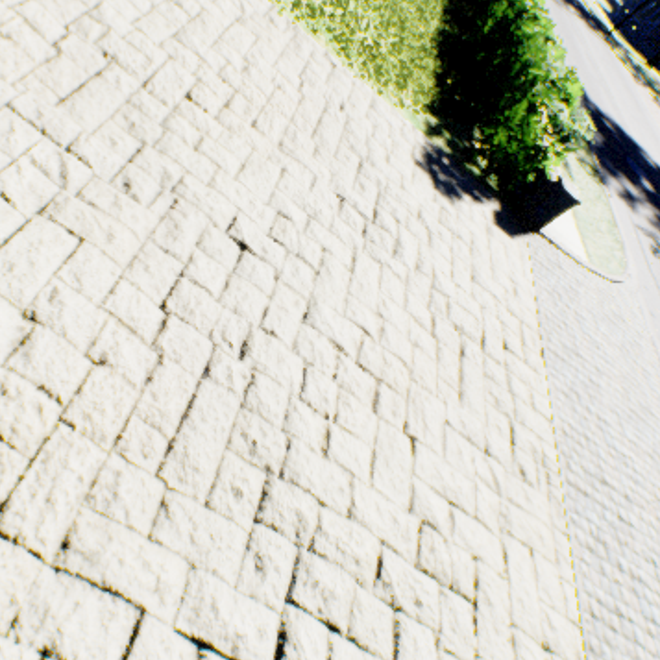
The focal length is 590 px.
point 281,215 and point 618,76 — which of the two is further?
point 618,76

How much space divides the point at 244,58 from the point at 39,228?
441 centimetres

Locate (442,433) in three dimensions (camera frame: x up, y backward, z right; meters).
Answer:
(-0.99, -6.14, 1.10)

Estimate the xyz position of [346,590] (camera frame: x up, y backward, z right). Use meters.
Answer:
(-1.83, -4.50, 0.10)

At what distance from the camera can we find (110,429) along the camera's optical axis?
386cm

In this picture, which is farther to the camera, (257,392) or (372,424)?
(372,424)

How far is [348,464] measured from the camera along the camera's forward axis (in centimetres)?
510

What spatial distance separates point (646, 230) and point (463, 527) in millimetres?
14027

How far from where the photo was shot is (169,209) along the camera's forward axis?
5160 millimetres

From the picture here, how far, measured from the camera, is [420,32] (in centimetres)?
1293

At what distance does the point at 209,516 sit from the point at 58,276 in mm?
1979

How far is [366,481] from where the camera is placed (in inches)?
203

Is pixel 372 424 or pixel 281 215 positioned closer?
pixel 372 424

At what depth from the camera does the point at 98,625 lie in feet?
10.9

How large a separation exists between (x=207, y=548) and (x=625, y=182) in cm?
1854

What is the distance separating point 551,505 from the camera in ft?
22.2

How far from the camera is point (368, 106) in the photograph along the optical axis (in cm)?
914

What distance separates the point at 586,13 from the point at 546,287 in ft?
145

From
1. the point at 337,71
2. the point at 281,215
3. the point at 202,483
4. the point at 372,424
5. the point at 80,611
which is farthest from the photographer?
the point at 337,71

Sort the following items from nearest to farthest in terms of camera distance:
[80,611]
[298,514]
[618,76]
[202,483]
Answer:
[80,611]
[202,483]
[298,514]
[618,76]

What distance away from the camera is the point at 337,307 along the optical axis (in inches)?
238

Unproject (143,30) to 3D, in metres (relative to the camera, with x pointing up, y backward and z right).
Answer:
(3.42, -6.25, -2.13)

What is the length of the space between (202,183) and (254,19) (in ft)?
13.2
